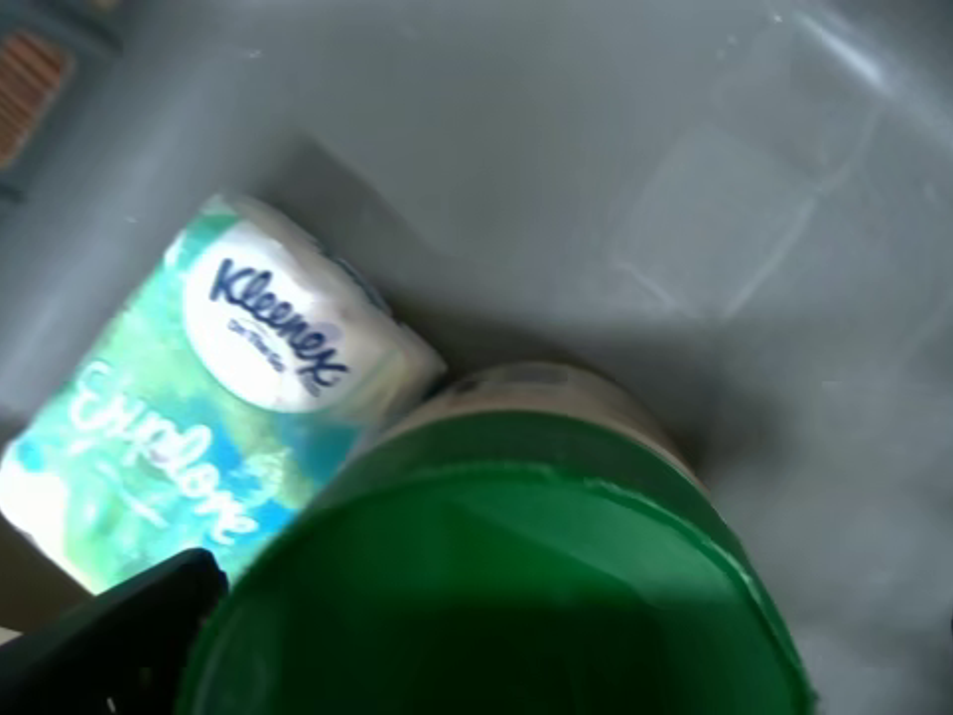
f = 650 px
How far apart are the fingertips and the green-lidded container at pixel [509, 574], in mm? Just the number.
32
